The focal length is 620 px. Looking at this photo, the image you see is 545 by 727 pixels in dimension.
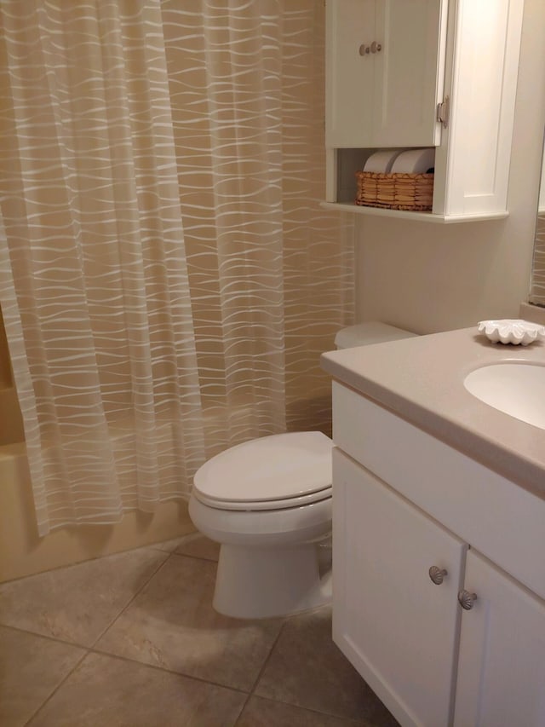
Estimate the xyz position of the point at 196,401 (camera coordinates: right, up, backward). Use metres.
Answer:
(-0.25, -0.13, -2.06)

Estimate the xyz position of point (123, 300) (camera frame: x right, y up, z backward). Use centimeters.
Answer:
(-46, 19, -191)

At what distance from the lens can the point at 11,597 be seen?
6.34ft

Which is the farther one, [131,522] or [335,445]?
[131,522]

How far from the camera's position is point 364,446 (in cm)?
123

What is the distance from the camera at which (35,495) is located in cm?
192

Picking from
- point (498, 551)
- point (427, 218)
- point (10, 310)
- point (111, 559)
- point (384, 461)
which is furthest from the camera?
point (111, 559)

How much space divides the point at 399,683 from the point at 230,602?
2.25ft

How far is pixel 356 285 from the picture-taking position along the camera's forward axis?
2219 mm

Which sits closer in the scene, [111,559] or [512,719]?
[512,719]

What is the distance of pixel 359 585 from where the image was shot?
133 centimetres

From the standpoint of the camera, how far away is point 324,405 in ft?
7.63

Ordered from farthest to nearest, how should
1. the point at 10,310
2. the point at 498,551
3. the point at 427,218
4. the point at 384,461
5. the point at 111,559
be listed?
the point at 111,559 > the point at 10,310 > the point at 427,218 > the point at 384,461 > the point at 498,551

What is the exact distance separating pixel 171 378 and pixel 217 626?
0.77 m

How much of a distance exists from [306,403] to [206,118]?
1043 millimetres

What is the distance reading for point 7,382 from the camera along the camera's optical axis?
7.43 feet

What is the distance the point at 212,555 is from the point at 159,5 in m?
1.69

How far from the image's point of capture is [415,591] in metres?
1.14

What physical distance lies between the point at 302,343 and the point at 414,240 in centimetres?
57

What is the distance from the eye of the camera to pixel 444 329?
1.81m

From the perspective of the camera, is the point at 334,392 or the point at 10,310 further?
the point at 10,310

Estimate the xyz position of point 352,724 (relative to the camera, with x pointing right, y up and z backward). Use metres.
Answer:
(0.19, -0.85, -1.45)

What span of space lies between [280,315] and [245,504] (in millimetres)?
733
